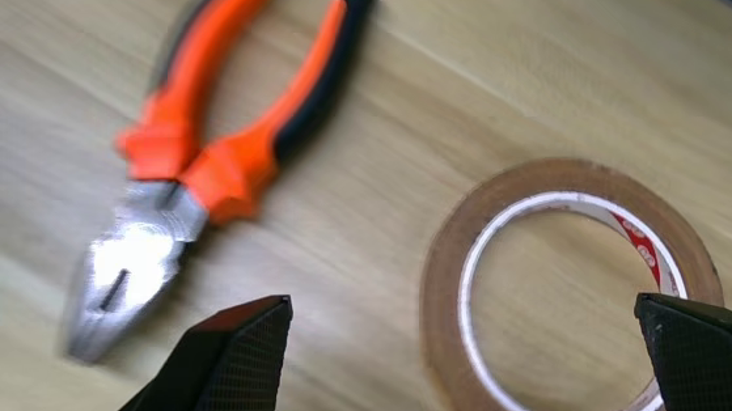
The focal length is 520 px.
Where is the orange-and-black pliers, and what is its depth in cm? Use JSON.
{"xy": [187, 187], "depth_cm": 15.5}
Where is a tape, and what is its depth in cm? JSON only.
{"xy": [583, 187], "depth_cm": 19.0}
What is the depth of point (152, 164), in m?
0.155
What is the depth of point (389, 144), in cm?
18.7
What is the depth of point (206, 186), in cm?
15.5
